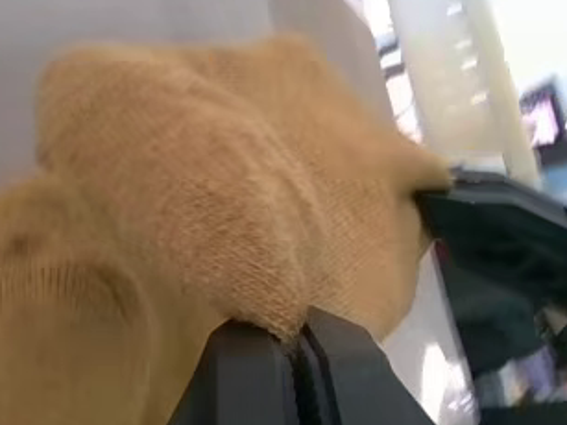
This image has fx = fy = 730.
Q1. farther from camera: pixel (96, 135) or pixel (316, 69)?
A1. pixel (316, 69)

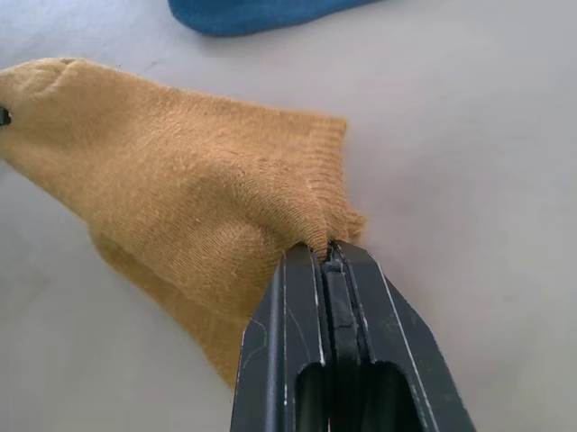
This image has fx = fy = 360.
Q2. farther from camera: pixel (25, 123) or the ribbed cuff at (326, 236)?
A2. pixel (25, 123)

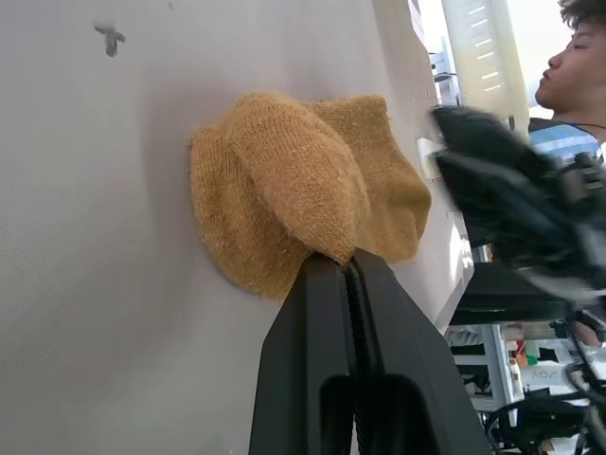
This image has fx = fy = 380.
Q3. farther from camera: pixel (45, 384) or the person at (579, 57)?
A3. person at (579, 57)

